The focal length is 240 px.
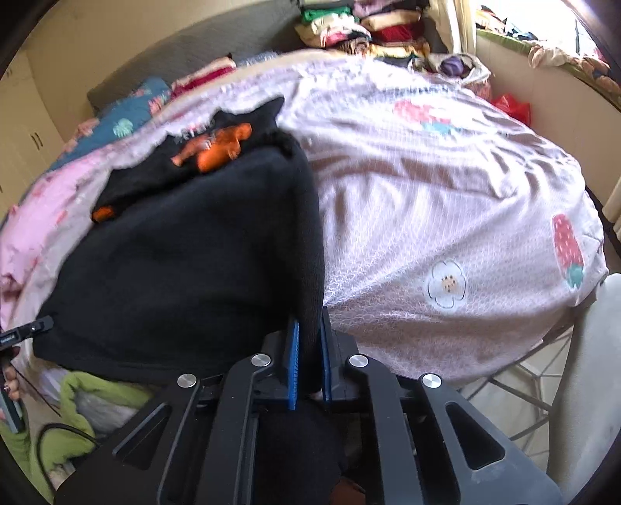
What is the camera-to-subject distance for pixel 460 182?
16.8cm

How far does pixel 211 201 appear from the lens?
0.646 ft

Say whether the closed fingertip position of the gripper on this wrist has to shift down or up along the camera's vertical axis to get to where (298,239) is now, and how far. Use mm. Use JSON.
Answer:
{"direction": "up", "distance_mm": 46}

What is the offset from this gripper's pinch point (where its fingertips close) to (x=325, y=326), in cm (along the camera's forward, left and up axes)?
(-3.1, -0.6, 0.6)

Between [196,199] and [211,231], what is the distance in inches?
1.72

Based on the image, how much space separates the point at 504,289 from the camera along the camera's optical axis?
11.9cm

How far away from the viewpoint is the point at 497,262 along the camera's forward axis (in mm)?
126

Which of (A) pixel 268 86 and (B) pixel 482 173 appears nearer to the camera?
(B) pixel 482 173

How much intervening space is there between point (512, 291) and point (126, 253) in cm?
33.9

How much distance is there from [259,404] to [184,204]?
197mm

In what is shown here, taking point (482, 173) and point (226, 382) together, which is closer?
point (226, 382)

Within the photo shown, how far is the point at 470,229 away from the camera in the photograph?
0.472ft

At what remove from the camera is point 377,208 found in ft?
0.545

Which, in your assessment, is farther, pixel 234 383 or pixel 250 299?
pixel 250 299

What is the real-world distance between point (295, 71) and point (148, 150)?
19.23 inches

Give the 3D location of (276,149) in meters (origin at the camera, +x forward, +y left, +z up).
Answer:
(0.240, 0.035, 0.114)

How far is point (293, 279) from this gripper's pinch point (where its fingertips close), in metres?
0.025

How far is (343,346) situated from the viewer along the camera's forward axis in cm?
8.6

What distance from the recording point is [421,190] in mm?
172

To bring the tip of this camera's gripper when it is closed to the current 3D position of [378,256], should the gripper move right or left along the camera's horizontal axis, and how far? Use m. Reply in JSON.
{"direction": "right", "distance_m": 0.044}

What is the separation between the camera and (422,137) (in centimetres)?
22.8

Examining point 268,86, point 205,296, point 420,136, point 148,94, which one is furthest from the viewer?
point 148,94

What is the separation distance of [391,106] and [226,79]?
4.027ft

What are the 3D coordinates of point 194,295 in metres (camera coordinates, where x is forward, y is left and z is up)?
(0.156, 0.082, -0.029)

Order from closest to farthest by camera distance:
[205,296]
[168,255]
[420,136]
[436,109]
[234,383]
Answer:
[234,383] → [205,296] → [168,255] → [420,136] → [436,109]

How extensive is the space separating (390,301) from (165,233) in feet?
0.649

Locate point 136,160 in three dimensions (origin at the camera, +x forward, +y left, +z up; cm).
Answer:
(43.1, 41.6, 22.7)
